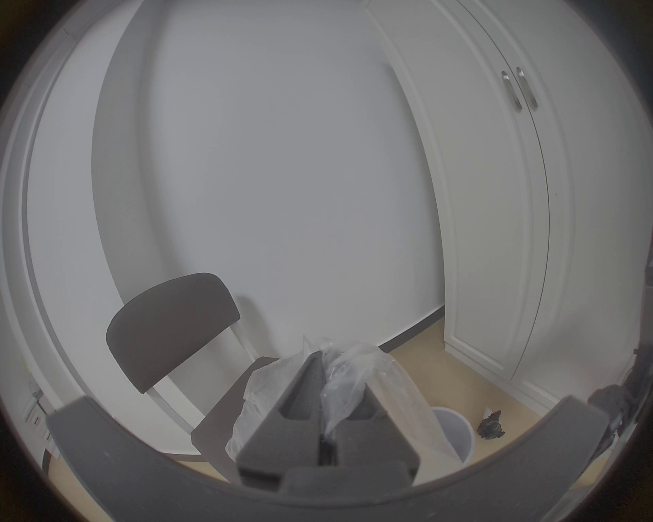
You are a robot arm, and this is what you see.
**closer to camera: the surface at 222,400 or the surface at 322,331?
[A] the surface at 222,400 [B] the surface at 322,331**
[A] the surface at 222,400

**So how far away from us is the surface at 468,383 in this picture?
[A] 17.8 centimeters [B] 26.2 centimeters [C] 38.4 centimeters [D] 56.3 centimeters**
[D] 56.3 centimeters

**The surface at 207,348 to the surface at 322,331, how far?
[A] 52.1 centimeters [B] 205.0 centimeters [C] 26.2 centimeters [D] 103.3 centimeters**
[A] 52.1 centimeters

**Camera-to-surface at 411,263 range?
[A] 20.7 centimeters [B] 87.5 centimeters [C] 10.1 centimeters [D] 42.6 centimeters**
[B] 87.5 centimeters

